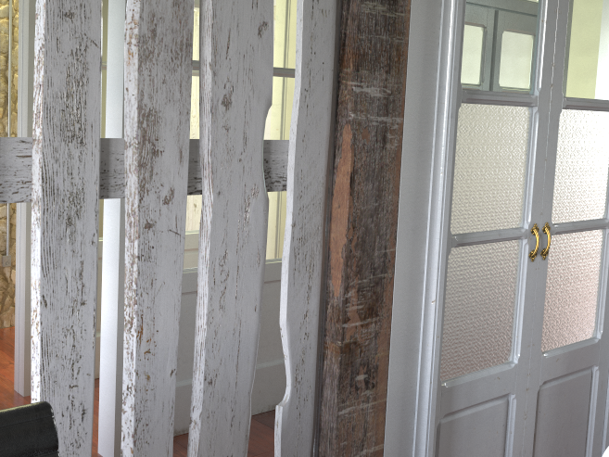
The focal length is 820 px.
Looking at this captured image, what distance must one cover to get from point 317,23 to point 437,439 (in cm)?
127

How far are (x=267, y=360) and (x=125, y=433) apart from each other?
7.42 feet

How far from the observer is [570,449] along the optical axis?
2.93 metres

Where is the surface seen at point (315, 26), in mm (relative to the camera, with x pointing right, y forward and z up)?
(26, 1872, 466)

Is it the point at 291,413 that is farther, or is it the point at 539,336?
the point at 539,336

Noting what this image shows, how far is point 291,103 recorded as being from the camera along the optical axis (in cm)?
492

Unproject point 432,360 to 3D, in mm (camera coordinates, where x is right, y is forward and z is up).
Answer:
(344, 2221, -353)

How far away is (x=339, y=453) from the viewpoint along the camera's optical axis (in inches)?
81.5

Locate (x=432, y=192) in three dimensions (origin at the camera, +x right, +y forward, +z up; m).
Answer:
(0.34, 2.15, 0.10)

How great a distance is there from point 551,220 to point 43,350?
67.6 inches

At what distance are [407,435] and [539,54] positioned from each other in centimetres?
120

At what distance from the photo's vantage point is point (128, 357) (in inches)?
66.7

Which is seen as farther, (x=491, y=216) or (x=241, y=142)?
(x=491, y=216)

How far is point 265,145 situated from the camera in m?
1.85

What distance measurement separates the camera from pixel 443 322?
234 cm

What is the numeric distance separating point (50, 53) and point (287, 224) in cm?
68

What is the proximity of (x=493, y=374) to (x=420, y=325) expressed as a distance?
47 cm

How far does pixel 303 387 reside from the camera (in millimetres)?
2016

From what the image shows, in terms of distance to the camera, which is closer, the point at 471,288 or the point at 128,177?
the point at 128,177

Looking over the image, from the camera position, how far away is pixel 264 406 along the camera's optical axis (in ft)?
13.0

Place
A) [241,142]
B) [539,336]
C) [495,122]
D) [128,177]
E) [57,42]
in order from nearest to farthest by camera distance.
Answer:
[57,42] < [128,177] < [241,142] < [495,122] < [539,336]

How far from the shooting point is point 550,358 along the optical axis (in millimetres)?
2739

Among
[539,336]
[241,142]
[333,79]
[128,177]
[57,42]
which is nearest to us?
[57,42]
